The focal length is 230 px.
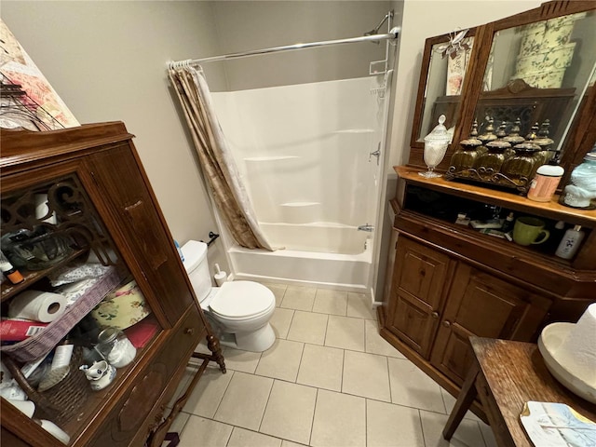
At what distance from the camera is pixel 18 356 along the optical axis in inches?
22.8

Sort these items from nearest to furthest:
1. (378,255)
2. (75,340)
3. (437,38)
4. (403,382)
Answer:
(75,340), (437,38), (403,382), (378,255)

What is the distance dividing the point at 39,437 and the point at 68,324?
0.26 m

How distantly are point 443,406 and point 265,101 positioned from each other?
2.41 meters

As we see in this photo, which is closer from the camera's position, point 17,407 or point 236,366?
point 17,407

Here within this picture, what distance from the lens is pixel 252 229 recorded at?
1.88 metres

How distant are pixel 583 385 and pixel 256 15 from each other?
2.54 m

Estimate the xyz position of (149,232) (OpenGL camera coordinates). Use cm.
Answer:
(-55, -3, -83)

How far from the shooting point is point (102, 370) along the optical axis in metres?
0.77

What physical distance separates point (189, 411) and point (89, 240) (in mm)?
1178

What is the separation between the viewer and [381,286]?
174 cm

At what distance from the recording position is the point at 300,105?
6.30 feet

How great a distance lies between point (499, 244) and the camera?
89 centimetres

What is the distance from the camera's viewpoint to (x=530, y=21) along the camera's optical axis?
788 millimetres

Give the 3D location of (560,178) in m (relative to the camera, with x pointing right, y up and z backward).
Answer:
(0.88, 0.15, -0.75)

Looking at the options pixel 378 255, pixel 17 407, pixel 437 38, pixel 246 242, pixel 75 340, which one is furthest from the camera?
pixel 246 242

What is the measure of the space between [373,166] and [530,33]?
1.13 m

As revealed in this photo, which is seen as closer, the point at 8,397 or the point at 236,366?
the point at 8,397

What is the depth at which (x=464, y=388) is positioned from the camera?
0.93m

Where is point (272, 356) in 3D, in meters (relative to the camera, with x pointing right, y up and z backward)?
(-0.17, -0.90, -1.53)

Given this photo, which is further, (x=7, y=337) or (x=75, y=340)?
(x=75, y=340)

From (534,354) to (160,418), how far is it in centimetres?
147

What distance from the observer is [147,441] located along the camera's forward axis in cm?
97
